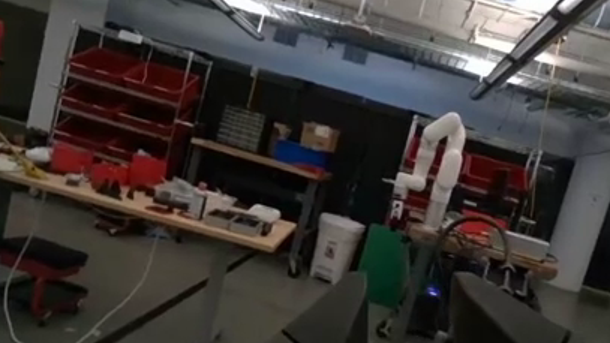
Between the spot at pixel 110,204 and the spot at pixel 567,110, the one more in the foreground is the spot at pixel 110,204.
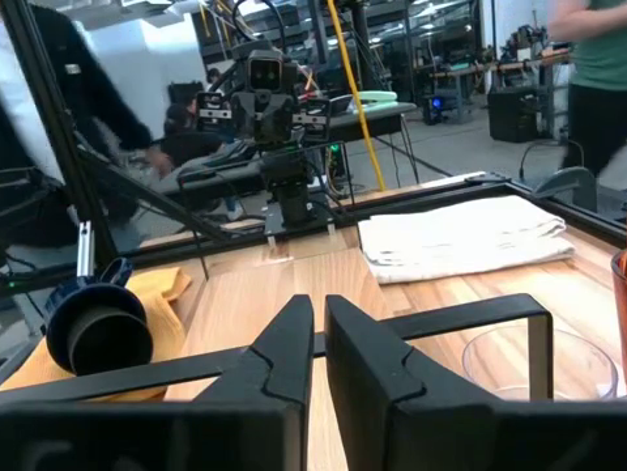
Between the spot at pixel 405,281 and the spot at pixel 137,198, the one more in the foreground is the spot at pixel 405,281.
